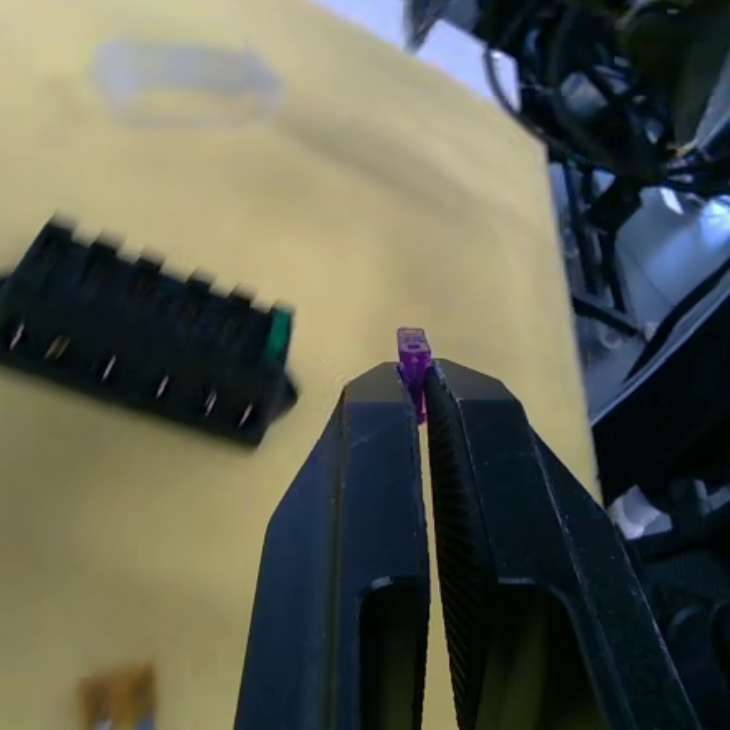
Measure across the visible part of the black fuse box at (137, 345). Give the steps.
True span ≈ 4.4 cm
Opposite edges: (118, 402), (162, 272)
Apparent span = √((162 - 118)² + (402 - 272)²) = 137 px
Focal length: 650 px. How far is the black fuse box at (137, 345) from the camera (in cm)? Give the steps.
Distance = focal length · true span / apparent span = 650 · 4.4 / 137 = 20.9 cm
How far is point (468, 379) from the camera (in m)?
0.086
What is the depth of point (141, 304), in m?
0.206
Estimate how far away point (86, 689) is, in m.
0.160
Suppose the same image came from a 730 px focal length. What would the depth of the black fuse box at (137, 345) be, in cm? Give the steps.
Distance = focal length · true span / apparent span = 730 · 4.4 / 137 = 23.4 cm
